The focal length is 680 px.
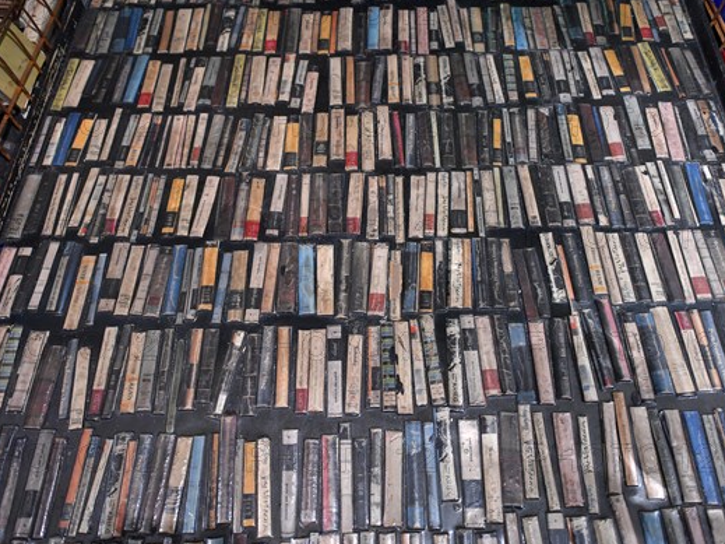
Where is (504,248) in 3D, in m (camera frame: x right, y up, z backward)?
(0.42, 0.07, -2.00)

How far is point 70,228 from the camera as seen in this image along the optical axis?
6.94ft

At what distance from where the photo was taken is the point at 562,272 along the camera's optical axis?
1947mm

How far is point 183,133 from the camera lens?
7.49ft

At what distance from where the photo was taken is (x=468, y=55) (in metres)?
2.41

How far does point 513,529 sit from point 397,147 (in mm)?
1213

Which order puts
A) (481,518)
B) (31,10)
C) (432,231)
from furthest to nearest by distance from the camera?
(31,10)
(432,231)
(481,518)

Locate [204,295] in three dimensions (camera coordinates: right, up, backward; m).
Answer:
(-0.45, -0.07, -1.97)

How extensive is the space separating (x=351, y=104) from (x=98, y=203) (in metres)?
0.89

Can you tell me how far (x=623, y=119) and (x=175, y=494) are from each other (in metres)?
1.78

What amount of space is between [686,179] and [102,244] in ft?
5.96

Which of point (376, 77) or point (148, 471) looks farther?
point (376, 77)

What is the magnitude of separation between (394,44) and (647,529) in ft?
5.82

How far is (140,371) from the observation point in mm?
1860

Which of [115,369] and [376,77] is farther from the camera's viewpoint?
[376,77]

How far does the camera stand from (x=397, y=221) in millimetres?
2068

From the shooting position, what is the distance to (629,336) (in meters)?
1.84

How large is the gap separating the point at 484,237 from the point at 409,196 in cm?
27

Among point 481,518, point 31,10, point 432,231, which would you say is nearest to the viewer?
point 481,518

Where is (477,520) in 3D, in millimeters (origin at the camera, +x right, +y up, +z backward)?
(278, -604, -1635)

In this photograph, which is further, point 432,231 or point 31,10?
point 31,10

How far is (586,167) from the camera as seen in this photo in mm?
2144

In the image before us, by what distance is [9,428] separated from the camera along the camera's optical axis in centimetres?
179
